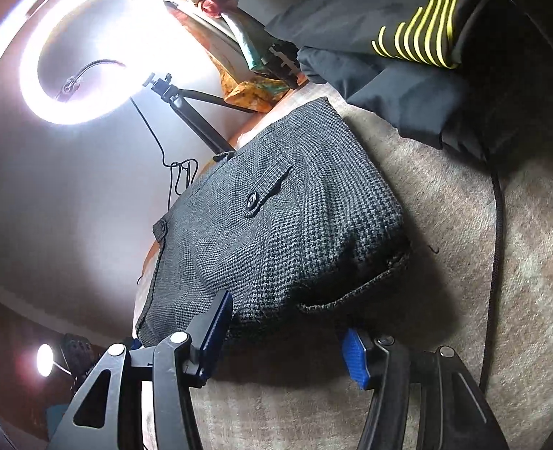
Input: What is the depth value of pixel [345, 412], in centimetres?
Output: 8.7 cm.
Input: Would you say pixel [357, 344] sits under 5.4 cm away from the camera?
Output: Nope.
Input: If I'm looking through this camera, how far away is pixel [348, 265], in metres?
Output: 0.088 m.
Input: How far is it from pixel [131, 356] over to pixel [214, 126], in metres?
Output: 0.414 m.
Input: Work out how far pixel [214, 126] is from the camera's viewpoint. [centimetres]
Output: 39.2 cm.
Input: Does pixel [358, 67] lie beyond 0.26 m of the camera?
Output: Nope.
